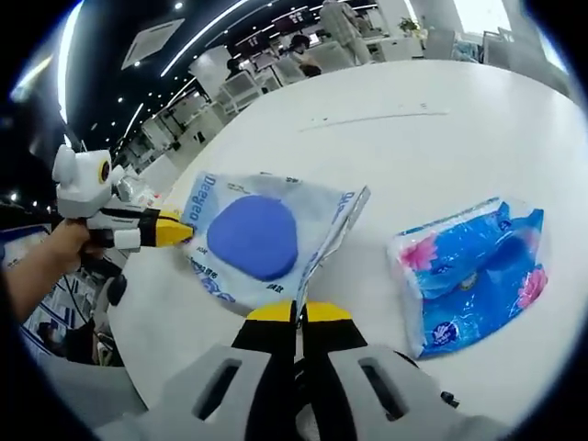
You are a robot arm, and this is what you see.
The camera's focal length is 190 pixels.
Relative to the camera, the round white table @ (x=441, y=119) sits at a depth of 21.7 centimetres.
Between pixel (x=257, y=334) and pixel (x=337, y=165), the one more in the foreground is pixel (x=257, y=334).
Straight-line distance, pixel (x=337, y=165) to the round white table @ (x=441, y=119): 19.9 centimetres.
